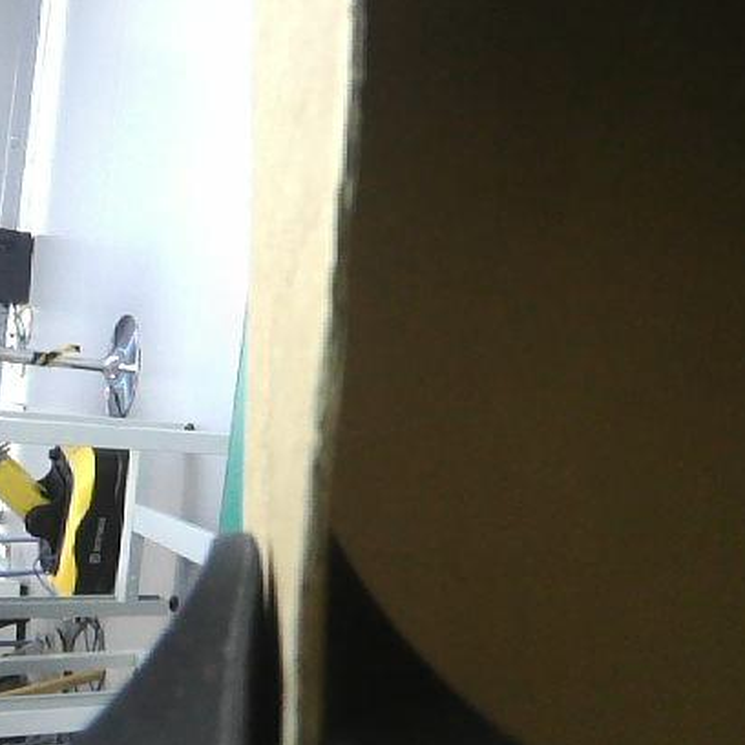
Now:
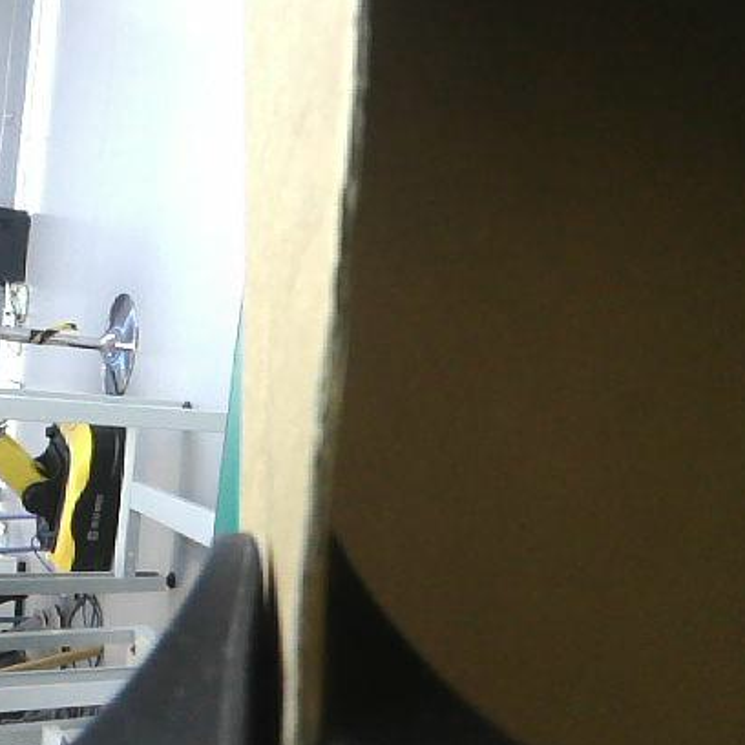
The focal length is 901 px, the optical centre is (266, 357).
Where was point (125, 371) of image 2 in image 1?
[128, 393]
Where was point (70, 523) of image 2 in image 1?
[72, 545]
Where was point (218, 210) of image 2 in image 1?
[221, 233]
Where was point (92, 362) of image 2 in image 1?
[95, 384]
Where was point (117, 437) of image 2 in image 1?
[120, 459]
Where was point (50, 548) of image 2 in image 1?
[52, 571]
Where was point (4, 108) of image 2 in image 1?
[9, 132]
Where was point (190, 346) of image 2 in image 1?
[193, 367]
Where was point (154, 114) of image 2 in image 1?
[157, 137]
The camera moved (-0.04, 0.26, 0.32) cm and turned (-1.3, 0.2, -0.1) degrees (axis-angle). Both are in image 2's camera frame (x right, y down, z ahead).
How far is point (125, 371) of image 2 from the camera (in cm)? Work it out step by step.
Match in image 1: (128, 393)
Lens distortion: small
Corrected for the turn = (128, 393) rotated by (1.3, -0.2, 0.1) degrees = (125, 372)
Parallax in y = 372 − 371 = 1 px, too small to triangulate
Depth ≈ 351.9 cm
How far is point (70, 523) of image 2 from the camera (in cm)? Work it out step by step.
Match in image 1: (72, 545)
Lens distortion: small
Corrected for the turn = (72, 545) rotated by (1.3, -0.2, 0.1) degrees = (69, 524)
Parallax in x = 69 − 70 = -1 px, too small to triangulate
Depth ≈ 341.7 cm
